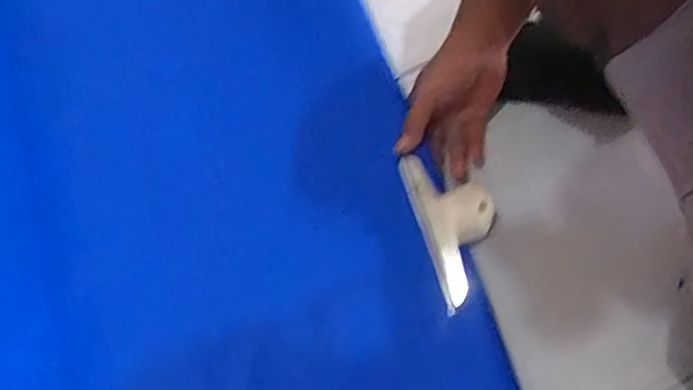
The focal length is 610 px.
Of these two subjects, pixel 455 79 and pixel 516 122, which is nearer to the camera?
pixel 455 79

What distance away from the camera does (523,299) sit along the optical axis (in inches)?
24.14

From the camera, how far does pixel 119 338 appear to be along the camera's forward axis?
2.832 feet

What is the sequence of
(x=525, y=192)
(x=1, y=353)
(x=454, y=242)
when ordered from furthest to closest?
(x=1, y=353), (x=525, y=192), (x=454, y=242)

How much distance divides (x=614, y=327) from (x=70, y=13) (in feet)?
2.236

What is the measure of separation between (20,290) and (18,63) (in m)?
0.315

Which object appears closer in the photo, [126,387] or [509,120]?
[509,120]

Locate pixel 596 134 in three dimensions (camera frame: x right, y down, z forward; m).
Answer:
(0.257, -0.062, 0.628)

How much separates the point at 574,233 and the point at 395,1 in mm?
316

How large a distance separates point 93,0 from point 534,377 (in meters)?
0.630

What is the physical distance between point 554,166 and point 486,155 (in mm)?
71

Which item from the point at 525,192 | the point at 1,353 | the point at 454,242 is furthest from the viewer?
the point at 1,353

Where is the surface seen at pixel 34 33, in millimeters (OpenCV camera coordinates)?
(-363, -188, 710)

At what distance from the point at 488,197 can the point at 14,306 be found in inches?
26.49

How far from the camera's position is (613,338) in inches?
23.68

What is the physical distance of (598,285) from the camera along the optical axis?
61.8 centimetres

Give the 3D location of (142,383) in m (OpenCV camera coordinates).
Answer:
(-0.287, 0.265, 0.860)

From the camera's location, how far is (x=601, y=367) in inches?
23.26

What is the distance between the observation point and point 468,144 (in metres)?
0.619

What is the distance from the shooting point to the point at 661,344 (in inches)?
23.26

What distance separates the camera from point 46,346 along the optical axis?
2.762ft

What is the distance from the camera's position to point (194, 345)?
866 millimetres

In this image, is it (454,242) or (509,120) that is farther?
(509,120)
